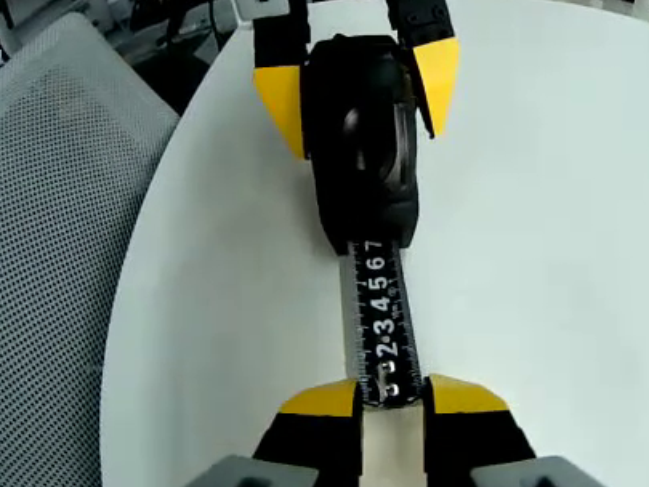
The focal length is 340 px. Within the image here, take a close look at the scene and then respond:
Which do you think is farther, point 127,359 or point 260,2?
point 127,359

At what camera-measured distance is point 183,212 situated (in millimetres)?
211

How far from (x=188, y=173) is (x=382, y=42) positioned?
0.549 feet

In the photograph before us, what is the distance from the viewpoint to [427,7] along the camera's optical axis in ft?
0.370

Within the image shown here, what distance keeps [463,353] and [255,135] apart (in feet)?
0.661

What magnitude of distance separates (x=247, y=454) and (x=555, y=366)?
0.140 metres

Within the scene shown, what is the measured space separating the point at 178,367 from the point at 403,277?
0.395ft

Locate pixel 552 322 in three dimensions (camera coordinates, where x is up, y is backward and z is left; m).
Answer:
(-0.039, -0.127, -0.102)

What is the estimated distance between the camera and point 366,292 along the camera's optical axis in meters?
0.137

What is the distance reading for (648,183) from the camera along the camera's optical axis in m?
0.149

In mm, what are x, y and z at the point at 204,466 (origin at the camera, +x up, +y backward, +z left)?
(-102, -125, 61)

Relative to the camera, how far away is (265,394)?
0.458 ft

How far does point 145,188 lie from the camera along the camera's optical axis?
10.06 inches

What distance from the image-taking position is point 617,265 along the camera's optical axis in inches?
5.11

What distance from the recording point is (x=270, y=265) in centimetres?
17.6

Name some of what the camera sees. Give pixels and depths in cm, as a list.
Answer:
- blade [383, 313]: 12.9 cm

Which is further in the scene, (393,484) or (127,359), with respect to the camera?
(127,359)
